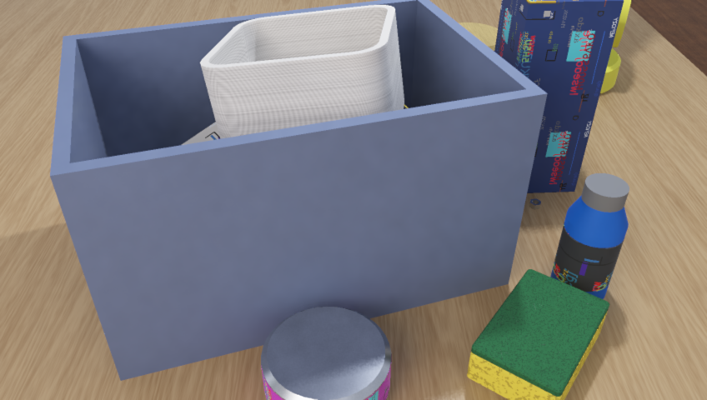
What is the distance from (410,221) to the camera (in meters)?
0.43

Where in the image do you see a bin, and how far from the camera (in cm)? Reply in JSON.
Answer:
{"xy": [304, 78], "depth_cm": 40.2}

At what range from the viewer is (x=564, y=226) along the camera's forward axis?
1.551 feet

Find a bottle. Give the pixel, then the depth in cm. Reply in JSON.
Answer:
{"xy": [593, 235], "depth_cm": 45.0}

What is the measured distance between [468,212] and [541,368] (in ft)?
0.38

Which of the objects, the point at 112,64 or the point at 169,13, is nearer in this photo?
the point at 112,64

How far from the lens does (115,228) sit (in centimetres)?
36.2

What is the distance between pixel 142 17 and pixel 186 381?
0.72 meters

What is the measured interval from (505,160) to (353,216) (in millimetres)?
112

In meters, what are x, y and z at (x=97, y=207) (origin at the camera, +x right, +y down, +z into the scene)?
(-0.142, 0.004, 0.351)

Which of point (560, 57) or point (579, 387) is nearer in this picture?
point (579, 387)

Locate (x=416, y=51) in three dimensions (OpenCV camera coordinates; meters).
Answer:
(0.057, -0.135, 0.574)

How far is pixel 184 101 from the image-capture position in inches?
21.05

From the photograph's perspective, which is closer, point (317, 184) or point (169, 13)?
point (317, 184)

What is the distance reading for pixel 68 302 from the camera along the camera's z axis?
492 mm

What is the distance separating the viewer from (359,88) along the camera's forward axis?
1.318ft

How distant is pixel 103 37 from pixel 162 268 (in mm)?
206

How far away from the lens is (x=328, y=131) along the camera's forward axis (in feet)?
1.22

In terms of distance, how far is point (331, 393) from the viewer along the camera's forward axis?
382 millimetres
